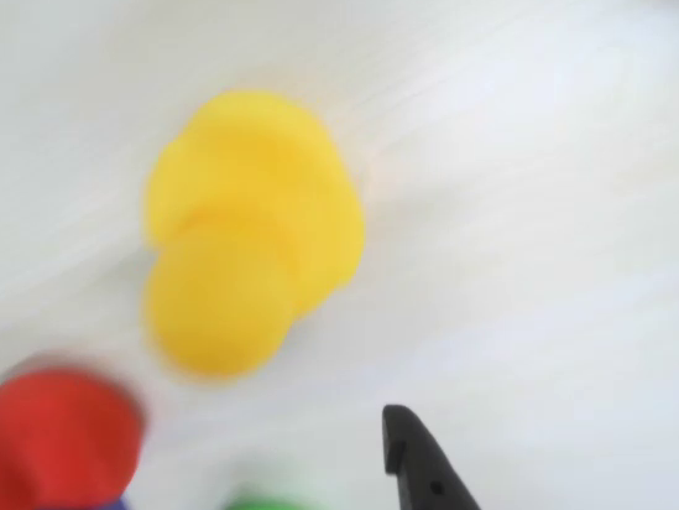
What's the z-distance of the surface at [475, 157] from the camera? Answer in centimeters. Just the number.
16.4
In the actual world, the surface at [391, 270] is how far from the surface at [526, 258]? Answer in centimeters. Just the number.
5.0
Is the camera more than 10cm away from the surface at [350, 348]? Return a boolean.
true
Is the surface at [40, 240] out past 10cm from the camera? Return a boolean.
true
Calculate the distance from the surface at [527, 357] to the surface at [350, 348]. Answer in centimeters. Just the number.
6.9
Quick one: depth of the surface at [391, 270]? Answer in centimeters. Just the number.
17.1
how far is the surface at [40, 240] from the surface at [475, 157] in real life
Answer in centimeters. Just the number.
17.7
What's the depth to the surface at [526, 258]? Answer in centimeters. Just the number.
17.1
